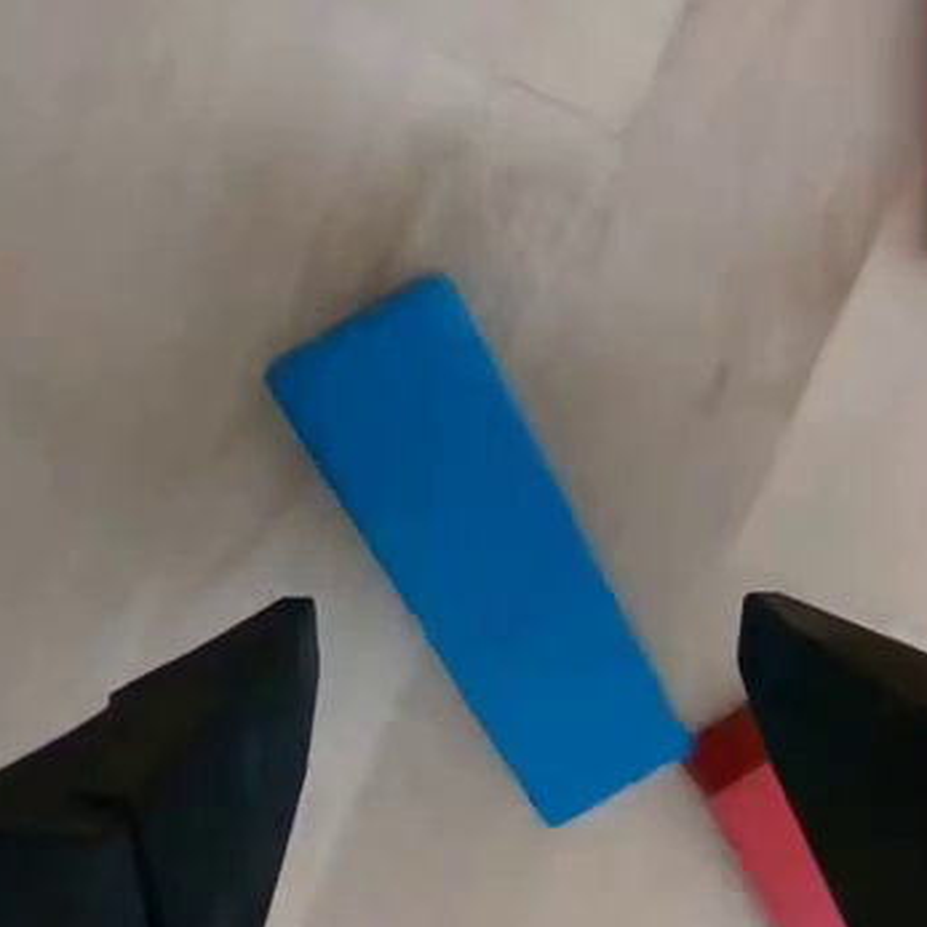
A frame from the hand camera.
1. How much left-right adjustment before the fingers are lined up with the blue block?
Roughly 0.6 centimetres left for the blue block.
2. Estimate depth: the blue block.
It's roughly 12.8 centimetres from the lens.
